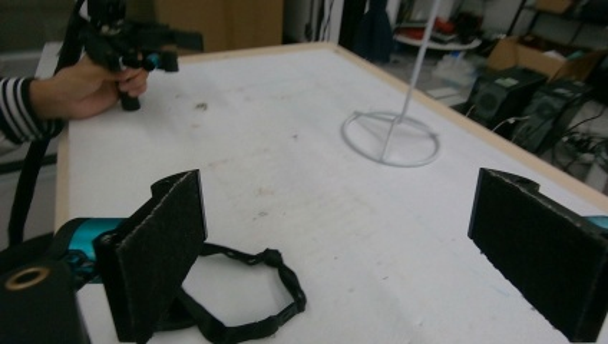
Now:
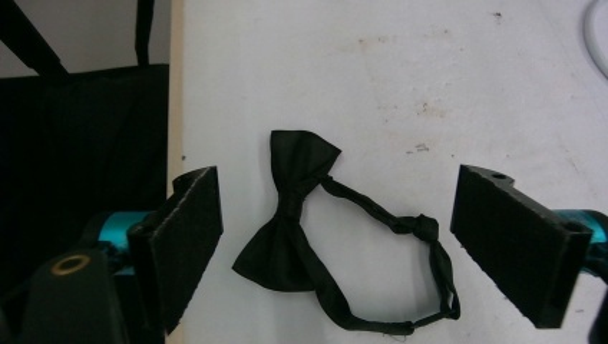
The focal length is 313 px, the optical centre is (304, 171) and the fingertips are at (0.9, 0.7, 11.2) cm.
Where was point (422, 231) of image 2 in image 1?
[268, 259]
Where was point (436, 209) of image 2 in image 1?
[280, 246]
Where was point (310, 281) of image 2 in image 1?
[191, 318]
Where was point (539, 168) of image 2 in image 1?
[340, 206]
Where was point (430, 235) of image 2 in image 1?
[275, 260]
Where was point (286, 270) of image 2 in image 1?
[167, 314]
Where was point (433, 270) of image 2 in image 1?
[284, 282]
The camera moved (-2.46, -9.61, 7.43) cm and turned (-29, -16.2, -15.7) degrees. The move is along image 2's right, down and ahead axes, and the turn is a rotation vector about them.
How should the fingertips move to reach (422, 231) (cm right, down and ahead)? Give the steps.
Match in image 1: (268, 259)
Lens distortion: small
With the camera's turn undone = (268, 259) rotated by (29, 16.2, 15.7) degrees = (358, 97)
Parallax in y = 97 − 231 = -134 px
Pixels from centre = 97 − 171 = -74 px
Depth = (focal length × move down − pixels from centre × move ahead) ÷ parallax = (313 × (-9.61) − (-74) × 7.43) ÷ (-134) = (-3007.93 − (-549.82)) ÷ (-134) = -2458.11 ÷ (-134) = 18.3 cm
Right of the camera = (x − centre x) × depth ÷ focal length = (422 − 304) × 18.3 ÷ 313 = 6.9 cm
Down from the camera = (y − centre y) × depth ÷ focal length = (231 − 171) × 18.3 ÷ 313 = 3.5 cm
Offset = (right, down, depth) − fingertips = (6.9, 3.5, 18.3) − (0.9, 0.7, 11.2) = (6.0, 2.8, 7.1) cm
Would closing now pinch that exact spot? no
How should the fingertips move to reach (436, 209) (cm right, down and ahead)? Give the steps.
Match in image 1: (280, 246)
Lens distortion: small
With the camera's turn undone = (280, 246) rotated by (29, 16.2, 15.7) degrees = (373, 88)
Parallax in y = 88 − 209 = -121 px
Pixels from centre = 88 − 171 = -83 px
Depth = (focal length × move down − pixels from centre × move ahead) ÷ parallax = (313 × (-9.61) − (-83) × 7.43) ÷ (-121) = (-3007.93 − (-616.69)) ÷ (-121) = -2391.24 ÷ (-121) = 19.8 cm
Right of the camera = (x − centre x) × depth ÷ focal length = (436 − 304) × 19.8 ÷ 313 = 8.4 cm
Down from the camera = (y − centre y) × depth ÷ focal length = (209 − 171) × 19.8 ÷ 313 = 2.4 cm
Offset = (right, down, depth) − fingertips = (8.4, 2.4, 19.8) − (0.9, 0.7, 11.2) = (7.5, 1.7, 8.6) cm
Would closing now pinch that exact spot? no
